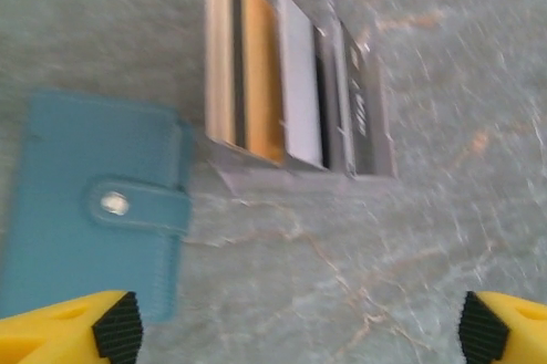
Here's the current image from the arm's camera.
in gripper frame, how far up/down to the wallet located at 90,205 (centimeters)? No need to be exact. down 4 centimeters
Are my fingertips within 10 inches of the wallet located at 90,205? yes
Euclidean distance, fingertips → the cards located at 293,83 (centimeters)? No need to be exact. 13 centimeters
